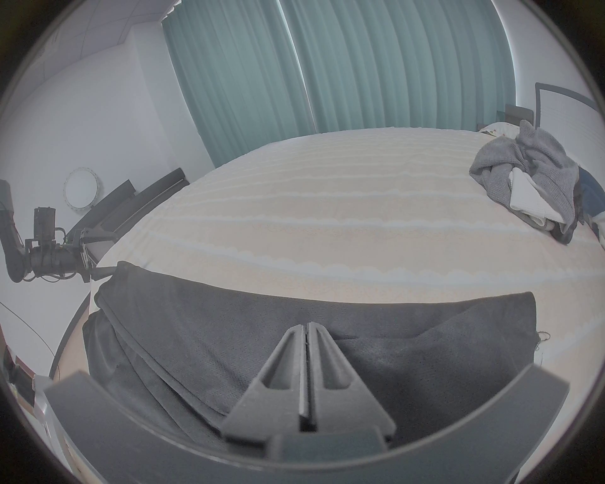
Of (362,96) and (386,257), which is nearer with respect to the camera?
(386,257)

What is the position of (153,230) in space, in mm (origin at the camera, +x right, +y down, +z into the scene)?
(-460, -35, 397)

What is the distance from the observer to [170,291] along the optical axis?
0.562 feet

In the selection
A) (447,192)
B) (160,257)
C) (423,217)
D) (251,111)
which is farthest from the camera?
(251,111)

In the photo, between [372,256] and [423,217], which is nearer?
[372,256]

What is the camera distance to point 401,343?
0.075 meters

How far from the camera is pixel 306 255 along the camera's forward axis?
175mm

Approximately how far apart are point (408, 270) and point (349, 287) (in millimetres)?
56

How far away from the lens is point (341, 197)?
0.251 meters

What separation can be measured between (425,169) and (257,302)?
374 millimetres

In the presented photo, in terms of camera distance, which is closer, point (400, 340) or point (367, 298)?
point (400, 340)

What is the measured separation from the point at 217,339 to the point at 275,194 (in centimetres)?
26.9

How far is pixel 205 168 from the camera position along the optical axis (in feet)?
6.484

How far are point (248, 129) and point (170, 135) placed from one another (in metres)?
1.031

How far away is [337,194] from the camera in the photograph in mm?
258

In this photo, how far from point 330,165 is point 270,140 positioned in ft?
4.919

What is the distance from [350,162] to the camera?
1.223ft

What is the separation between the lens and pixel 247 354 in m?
0.105

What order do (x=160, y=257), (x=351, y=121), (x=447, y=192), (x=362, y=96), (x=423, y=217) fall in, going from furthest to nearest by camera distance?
(x=351, y=121) → (x=362, y=96) → (x=160, y=257) → (x=447, y=192) → (x=423, y=217)

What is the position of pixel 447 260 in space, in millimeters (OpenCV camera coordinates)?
(138, 17, 123)

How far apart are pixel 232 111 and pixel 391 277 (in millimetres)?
2146

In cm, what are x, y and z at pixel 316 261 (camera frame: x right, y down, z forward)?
(1.5, 2.0, 16.5)

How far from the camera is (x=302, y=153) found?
0.557 meters
